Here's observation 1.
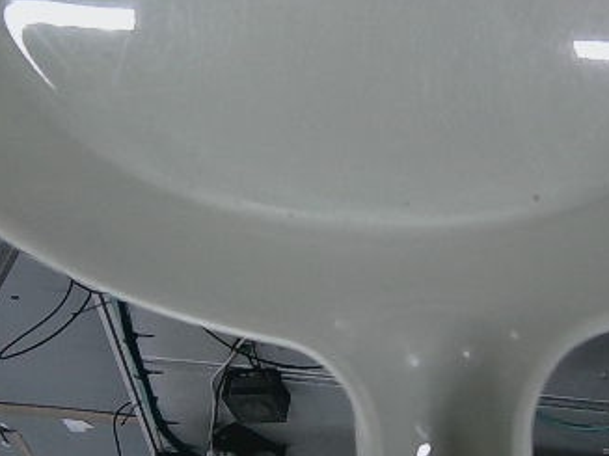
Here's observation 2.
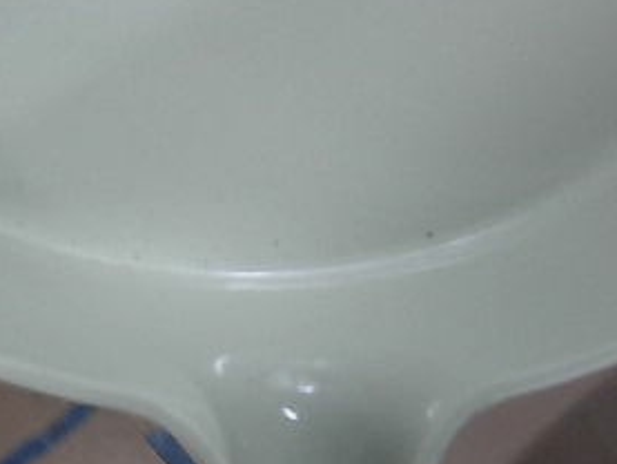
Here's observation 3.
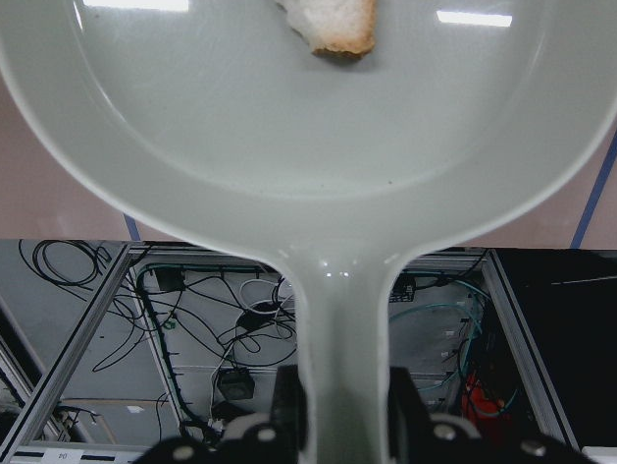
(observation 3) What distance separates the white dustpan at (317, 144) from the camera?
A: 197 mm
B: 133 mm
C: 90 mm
A: 197 mm
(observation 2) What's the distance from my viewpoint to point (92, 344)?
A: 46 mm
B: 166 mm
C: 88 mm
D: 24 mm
B: 166 mm
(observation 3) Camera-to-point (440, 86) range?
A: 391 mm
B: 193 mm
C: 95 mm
B: 193 mm
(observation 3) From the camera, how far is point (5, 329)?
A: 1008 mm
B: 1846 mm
B: 1846 mm
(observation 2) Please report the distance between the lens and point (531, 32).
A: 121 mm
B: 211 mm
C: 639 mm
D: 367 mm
B: 211 mm
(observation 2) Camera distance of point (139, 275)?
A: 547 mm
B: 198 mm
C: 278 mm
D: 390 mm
B: 198 mm
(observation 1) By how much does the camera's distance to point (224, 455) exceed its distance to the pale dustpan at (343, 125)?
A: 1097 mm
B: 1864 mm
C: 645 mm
B: 1864 mm
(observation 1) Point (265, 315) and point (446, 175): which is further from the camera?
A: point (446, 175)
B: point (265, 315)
A: point (446, 175)
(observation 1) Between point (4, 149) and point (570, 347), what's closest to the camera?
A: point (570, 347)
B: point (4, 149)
A: point (570, 347)
